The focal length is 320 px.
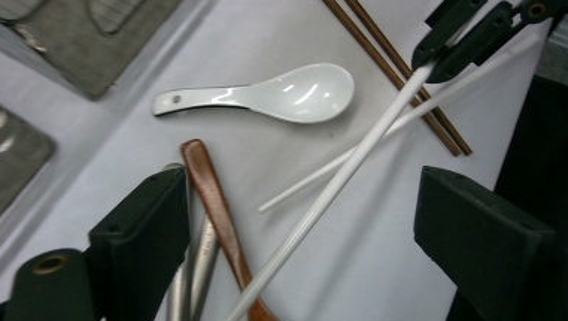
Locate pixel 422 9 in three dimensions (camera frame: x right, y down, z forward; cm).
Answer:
(11.0, -11.9, 25.7)

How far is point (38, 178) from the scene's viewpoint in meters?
0.204

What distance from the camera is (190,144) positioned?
201 mm

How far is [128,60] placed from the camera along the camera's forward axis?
0.228m

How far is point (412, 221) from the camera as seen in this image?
0.203 meters

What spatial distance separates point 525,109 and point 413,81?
0.200 metres

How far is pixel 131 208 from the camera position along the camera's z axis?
0.074 m

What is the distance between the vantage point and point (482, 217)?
73 mm

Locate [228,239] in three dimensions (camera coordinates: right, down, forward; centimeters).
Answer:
(-3.2, 4.6, 18.5)

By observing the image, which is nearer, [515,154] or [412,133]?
[412,133]

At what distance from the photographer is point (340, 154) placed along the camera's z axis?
216mm

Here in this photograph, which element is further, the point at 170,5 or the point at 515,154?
the point at 515,154

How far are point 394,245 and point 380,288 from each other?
1.06 inches

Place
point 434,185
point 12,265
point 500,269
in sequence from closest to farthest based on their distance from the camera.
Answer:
1. point 500,269
2. point 434,185
3. point 12,265

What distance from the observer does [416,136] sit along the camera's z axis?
22.1cm

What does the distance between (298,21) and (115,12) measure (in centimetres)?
12.8

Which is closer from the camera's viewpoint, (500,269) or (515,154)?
(500,269)

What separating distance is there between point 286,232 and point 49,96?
19.1cm

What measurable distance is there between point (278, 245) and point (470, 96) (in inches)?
6.77

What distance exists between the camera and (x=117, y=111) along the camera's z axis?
0.222m

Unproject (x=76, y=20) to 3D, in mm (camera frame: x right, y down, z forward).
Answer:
(-114, -77, 175)

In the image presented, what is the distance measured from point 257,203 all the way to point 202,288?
59mm

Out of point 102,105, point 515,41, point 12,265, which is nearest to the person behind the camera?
point 12,265
